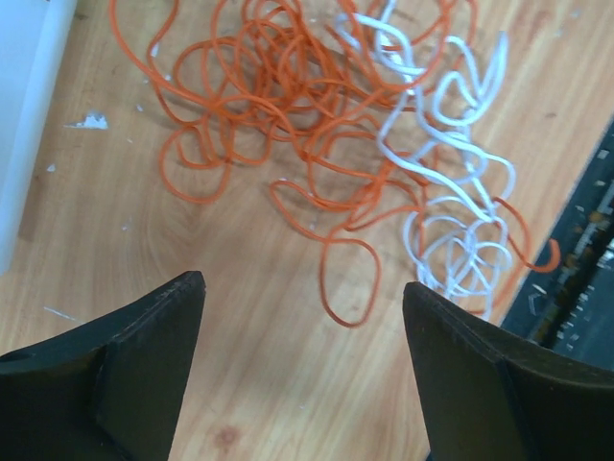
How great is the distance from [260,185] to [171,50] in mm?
69

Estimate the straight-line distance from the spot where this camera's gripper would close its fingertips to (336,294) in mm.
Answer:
65

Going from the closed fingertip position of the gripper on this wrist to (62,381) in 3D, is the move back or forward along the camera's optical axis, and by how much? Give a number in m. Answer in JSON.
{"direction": "back", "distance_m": 0.085}

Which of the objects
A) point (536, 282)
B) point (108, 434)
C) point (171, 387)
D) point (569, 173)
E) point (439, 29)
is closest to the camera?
point (108, 434)

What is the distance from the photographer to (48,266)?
0.191 metres

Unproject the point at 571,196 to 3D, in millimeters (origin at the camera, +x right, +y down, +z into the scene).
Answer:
(143, -18, 223)

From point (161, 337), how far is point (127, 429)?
0.024 m

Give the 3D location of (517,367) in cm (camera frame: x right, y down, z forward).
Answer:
(3.7, 2.4, 7.2)

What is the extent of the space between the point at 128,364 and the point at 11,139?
0.344 ft

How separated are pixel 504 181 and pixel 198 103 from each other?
0.151 metres

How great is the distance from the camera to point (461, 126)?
197 millimetres

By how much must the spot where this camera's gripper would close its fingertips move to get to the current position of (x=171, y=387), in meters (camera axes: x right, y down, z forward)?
(-0.037, 0.025, -0.032)

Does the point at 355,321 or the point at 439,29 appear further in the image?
the point at 355,321

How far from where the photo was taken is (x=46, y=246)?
0.189m

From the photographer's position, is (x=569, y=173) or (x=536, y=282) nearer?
(x=569, y=173)

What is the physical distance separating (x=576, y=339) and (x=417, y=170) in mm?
141

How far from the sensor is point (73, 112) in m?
0.177

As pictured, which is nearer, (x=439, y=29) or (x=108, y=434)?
(x=108, y=434)

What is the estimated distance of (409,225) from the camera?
0.206 m

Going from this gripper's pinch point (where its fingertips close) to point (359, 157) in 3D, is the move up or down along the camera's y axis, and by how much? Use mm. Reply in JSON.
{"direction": "up", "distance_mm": 54}

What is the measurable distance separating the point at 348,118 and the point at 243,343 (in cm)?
12.2

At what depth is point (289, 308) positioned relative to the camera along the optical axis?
0.210 meters

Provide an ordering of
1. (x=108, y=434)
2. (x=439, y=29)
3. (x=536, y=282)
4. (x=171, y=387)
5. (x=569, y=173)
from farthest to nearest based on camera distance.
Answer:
(x=536, y=282) → (x=569, y=173) → (x=439, y=29) → (x=171, y=387) → (x=108, y=434)

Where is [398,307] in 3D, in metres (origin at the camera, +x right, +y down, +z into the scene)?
(0.048, 0.040, 0.216)

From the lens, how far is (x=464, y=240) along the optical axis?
0.694ft

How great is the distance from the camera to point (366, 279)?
0.211 meters

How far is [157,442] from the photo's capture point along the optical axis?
0.106 m
